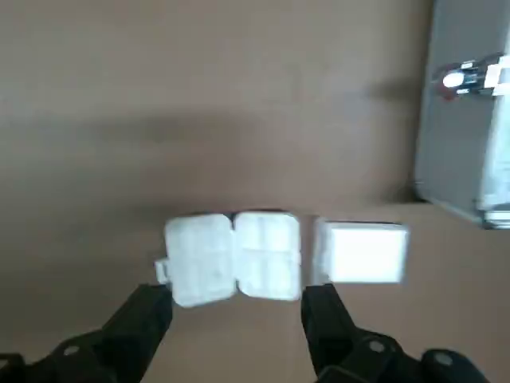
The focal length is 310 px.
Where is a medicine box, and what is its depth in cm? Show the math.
Pixel: (267, 250)
Edges: (156, 263), (300, 253)
Span in pixels = √((300 − 156)² + (263 − 253)²) = 144 px
Actual span ≈ 16.7 cm
Depth = focal length × actual span ÷ span in pixels = 310 × 16.7 ÷ 144 = 36.0 cm
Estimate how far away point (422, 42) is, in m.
0.334
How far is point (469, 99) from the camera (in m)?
0.264
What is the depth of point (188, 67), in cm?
33.1
